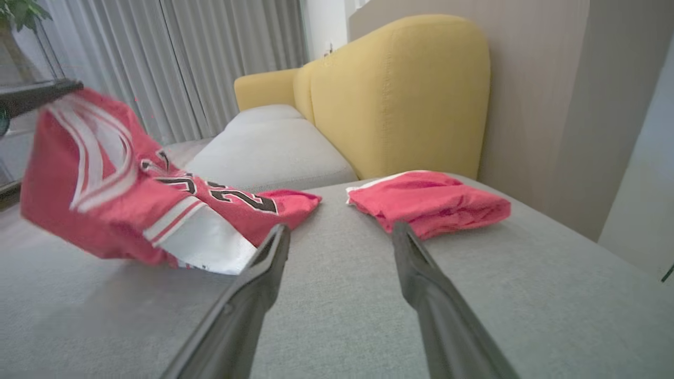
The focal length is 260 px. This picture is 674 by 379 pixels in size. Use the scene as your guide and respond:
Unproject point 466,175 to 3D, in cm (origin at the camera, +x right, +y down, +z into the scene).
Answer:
(35.8, -9.7, 71.5)

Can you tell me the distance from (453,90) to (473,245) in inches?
18.00

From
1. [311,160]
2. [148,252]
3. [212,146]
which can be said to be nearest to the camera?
[148,252]

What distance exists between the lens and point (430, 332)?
7.2cm

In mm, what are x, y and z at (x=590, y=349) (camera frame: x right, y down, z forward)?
(192, 106, 186)

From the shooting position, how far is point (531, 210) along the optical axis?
0.370 metres

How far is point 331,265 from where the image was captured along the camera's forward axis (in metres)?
0.281

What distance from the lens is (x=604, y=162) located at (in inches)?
21.90

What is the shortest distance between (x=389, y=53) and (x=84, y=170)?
1.885ft

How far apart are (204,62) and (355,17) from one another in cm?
248.5

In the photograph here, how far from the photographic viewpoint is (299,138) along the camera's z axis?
100.6 centimetres

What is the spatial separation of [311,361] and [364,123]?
24.25 inches

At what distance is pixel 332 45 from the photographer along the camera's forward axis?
80.65 inches

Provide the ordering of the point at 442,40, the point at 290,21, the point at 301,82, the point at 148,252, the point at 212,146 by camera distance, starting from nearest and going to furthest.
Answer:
the point at 148,252
the point at 442,40
the point at 212,146
the point at 301,82
the point at 290,21

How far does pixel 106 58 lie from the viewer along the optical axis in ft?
9.405

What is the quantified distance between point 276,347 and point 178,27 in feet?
12.911

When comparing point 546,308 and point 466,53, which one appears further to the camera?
point 466,53

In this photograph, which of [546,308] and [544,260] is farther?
[544,260]

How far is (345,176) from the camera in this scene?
28.35 inches

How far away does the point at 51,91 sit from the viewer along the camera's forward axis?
227 mm

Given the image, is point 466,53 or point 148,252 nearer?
point 148,252

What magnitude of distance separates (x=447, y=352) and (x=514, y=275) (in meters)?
0.248

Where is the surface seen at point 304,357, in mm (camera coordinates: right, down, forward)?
(-26, 115, 200)
